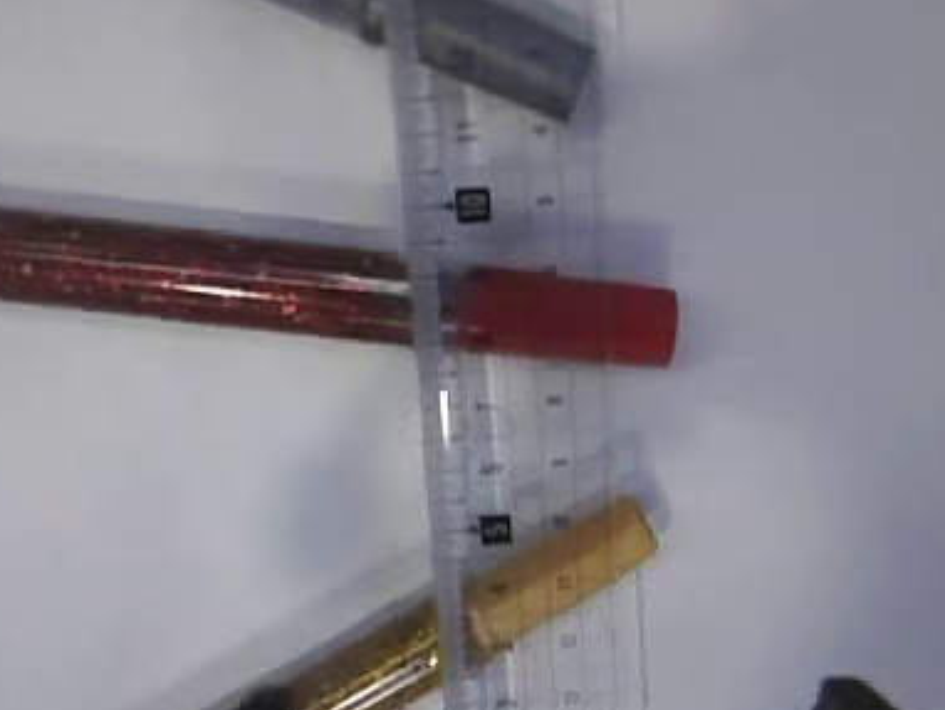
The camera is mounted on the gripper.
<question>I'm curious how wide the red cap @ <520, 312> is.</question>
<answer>13 millimetres</answer>
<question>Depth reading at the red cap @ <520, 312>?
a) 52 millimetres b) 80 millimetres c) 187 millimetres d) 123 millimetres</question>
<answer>c)</answer>
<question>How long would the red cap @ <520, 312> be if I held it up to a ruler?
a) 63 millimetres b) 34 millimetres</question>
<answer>b)</answer>
